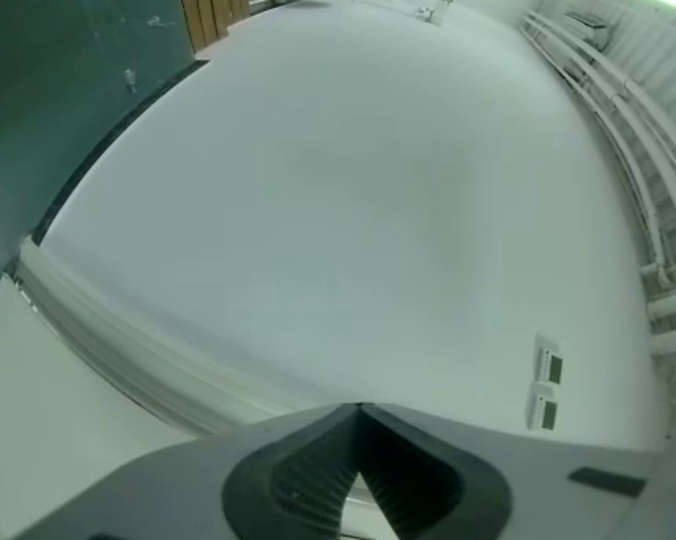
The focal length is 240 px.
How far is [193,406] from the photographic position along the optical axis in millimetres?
354

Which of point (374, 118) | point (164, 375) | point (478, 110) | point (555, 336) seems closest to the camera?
point (164, 375)

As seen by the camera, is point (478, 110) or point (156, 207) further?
point (478, 110)

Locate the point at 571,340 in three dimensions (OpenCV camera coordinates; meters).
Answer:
(0.666, 0.194, 0.485)

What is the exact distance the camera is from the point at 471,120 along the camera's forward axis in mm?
807

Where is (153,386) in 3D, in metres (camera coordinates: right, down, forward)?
(-0.348, 0.211, 0.355)

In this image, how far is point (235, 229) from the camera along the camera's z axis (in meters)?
0.519

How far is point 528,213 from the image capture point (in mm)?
642

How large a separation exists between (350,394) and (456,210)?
537mm

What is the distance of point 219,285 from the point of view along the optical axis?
466mm

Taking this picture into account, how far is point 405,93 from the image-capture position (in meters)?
0.820

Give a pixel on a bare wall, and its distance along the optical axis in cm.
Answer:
[367, 178], 60.8 cm

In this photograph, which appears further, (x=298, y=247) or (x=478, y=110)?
(x=478, y=110)

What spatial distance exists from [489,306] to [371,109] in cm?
73.4

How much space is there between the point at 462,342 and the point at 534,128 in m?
1.246

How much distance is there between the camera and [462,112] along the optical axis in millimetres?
821

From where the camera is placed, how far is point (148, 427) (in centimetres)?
30.7

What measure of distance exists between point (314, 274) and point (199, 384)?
0.307m
